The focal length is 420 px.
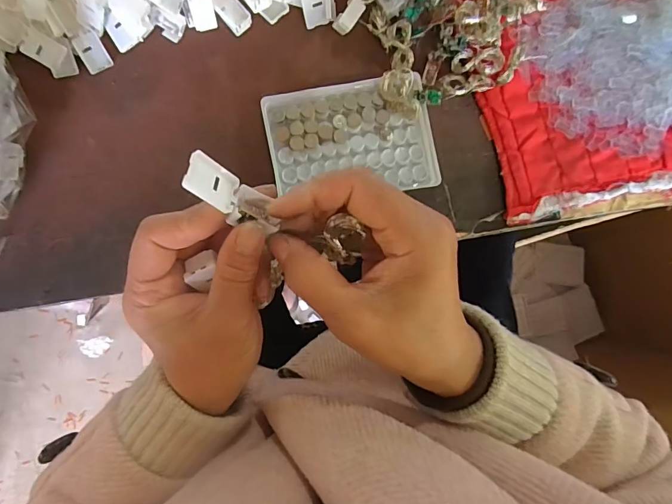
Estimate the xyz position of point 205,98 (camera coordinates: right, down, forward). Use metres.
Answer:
(-0.108, -0.127, 0.333)

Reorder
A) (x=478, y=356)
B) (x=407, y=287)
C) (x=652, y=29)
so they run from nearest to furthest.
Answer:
(x=407, y=287) < (x=478, y=356) < (x=652, y=29)

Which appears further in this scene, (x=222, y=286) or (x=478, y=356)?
(x=478, y=356)

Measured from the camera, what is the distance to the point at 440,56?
13.62 inches

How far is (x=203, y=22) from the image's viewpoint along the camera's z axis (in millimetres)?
314

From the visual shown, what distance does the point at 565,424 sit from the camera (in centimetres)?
25.7

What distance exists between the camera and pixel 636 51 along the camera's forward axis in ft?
1.152

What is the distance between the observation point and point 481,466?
0.221 metres

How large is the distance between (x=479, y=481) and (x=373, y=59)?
0.299 meters

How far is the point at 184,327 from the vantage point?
0.698 feet

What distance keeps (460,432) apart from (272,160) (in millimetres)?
224

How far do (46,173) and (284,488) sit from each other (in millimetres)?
289

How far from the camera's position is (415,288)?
7.73 inches

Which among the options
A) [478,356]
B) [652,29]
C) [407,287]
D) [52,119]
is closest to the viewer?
[407,287]

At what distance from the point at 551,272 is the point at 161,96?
96.9cm

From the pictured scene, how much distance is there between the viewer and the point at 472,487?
0.199 meters

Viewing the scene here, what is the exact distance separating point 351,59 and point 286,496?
31.3 cm

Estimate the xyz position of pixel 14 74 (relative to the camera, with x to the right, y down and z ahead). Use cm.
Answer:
(-25.3, -13.9, 30.3)

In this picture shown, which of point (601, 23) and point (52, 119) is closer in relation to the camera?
point (52, 119)

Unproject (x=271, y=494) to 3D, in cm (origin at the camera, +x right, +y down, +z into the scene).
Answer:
(-3.5, 12.5, 22.4)

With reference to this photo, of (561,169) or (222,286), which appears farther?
(561,169)

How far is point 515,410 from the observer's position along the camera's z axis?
240mm

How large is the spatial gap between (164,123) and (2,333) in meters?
0.978
